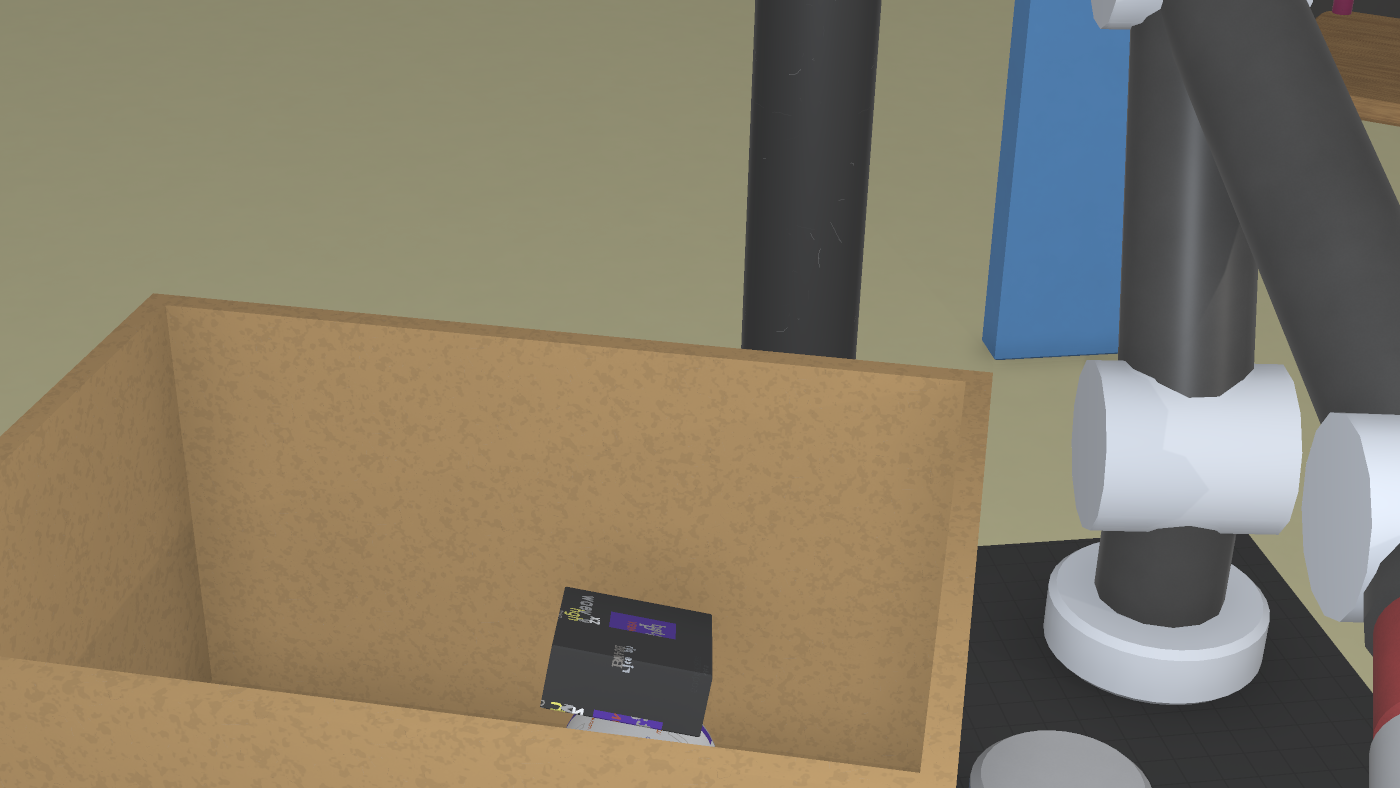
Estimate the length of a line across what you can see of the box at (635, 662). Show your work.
Actual size: about 7.1 cm
Edges: (552, 646), (712, 677)
Size in the image = sqrt((712 - 552)^2 + (677 - 646)^2) = 163 px
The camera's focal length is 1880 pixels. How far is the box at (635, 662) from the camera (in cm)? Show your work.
Depth = focal length * actual size / size in the image = 1880 * 7.1 / 163 = 81.9 cm
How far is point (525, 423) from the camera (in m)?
0.883
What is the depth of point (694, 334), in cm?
282.7
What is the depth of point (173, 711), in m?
0.619
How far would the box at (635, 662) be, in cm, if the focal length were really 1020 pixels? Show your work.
Depth = focal length * actual size / size in the image = 1020 * 7.1 / 163 = 44.4 cm
